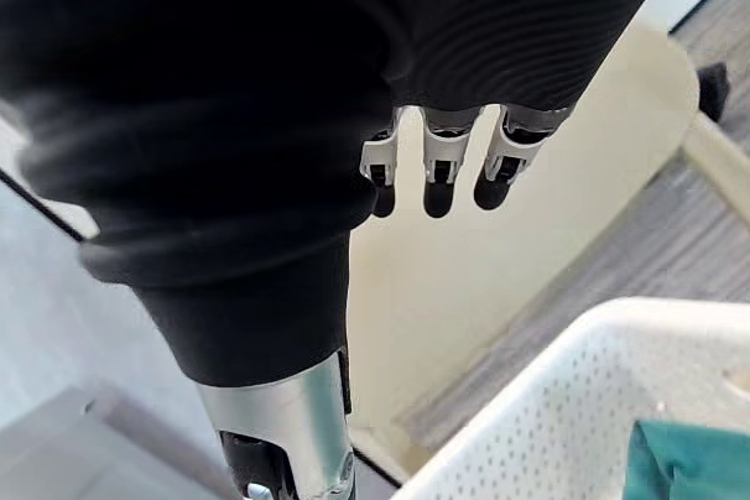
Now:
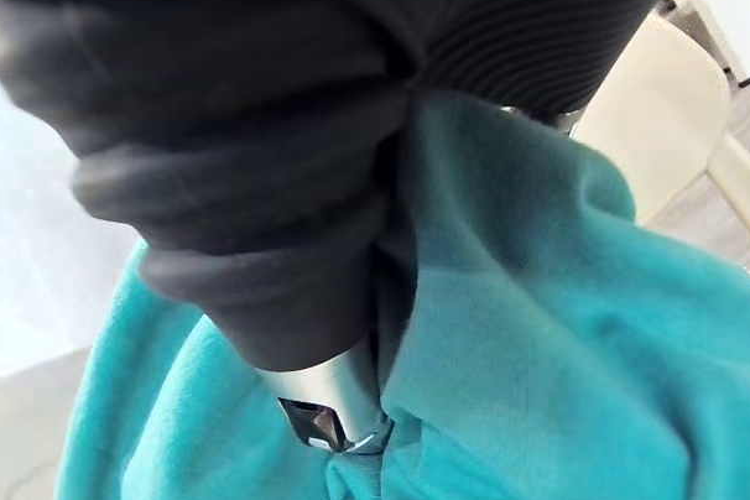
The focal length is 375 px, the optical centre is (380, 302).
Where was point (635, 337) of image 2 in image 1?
out of view
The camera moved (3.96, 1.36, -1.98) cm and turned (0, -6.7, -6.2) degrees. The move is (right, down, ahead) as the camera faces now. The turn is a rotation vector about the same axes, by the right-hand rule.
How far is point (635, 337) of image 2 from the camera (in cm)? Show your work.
Same point in image 1: out of view, so can't triangulate
Estimated depth: about 7.0 cm
